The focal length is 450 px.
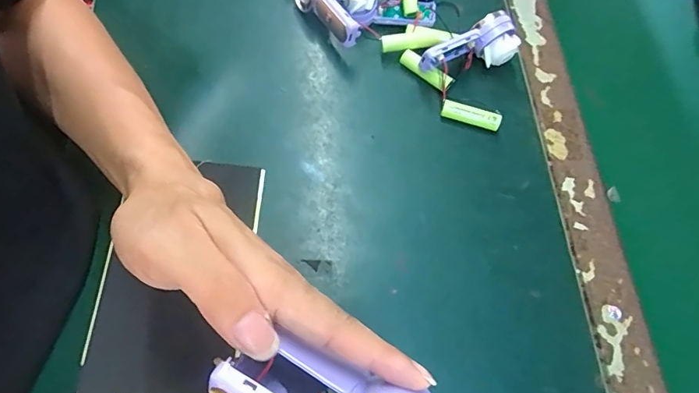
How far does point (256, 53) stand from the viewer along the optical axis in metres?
0.41

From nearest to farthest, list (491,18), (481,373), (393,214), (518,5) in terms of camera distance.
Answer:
(481,373) < (393,214) < (491,18) < (518,5)

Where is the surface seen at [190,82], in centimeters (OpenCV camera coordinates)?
(-14.3, -10.3, 39.9)

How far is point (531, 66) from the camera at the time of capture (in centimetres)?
42.9

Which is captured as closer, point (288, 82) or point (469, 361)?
point (469, 361)

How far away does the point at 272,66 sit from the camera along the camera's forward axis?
404 mm

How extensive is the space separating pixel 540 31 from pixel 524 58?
0.04m

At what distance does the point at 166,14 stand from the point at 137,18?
0.03 meters

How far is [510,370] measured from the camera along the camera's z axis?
320 mm

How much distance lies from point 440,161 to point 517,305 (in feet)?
0.42

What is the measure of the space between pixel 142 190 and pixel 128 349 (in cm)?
13.4

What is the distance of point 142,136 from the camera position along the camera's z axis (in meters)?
0.26

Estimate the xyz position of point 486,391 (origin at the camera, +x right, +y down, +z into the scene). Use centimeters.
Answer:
(9.4, 13.3, 31.2)

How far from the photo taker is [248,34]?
1.376 feet

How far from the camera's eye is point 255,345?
0.19 m

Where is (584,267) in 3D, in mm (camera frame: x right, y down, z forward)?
(182, 55, 354)

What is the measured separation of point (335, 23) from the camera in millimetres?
399

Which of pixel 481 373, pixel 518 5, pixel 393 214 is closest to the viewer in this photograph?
pixel 481 373

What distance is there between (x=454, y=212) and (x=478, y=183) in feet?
0.11

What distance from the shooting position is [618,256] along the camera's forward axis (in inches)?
14.27

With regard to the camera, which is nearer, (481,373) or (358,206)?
(481,373)

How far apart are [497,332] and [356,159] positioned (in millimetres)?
174

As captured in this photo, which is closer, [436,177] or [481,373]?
[481,373]
